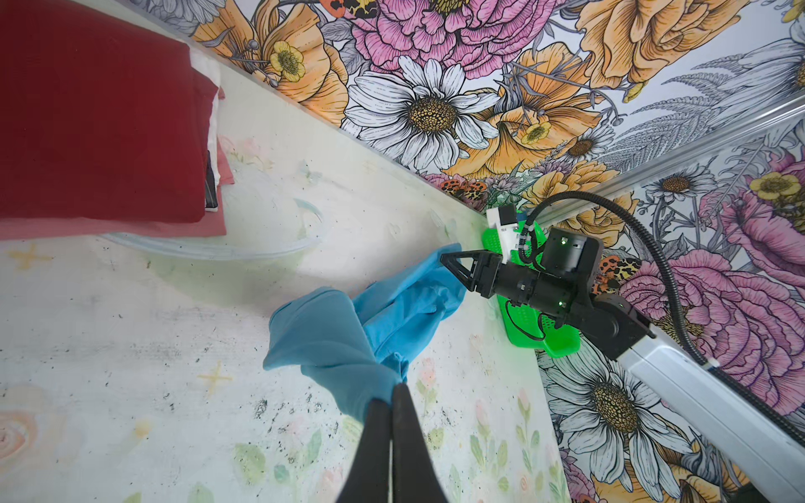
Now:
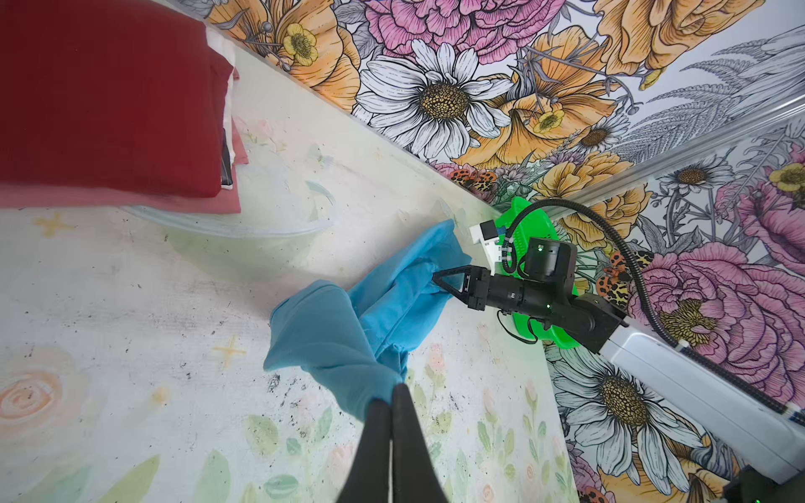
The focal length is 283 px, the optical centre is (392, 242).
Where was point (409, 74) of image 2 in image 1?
[397, 89]
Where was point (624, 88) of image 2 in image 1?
[608, 100]
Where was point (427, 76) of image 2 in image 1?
[414, 90]
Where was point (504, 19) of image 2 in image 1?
[489, 36]
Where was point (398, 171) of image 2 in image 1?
[388, 184]
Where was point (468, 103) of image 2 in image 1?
[456, 116]
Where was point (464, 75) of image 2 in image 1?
[451, 89]
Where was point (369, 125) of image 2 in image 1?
[358, 138]
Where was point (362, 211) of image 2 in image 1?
[351, 226]
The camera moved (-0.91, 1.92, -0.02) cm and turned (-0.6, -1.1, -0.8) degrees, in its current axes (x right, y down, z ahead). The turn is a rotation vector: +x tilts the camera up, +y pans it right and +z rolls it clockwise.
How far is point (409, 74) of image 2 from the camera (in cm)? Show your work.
Match in image 1: (397, 89)
Lens distortion: small, but non-square pixels can throw off triangulation
Depth by eye ≈ 54.0 cm
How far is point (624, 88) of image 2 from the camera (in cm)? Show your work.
Match in image 1: (608, 100)
Lens distortion: small, but non-square pixels can throw off triangulation
Depth by eye ≈ 57.8 cm
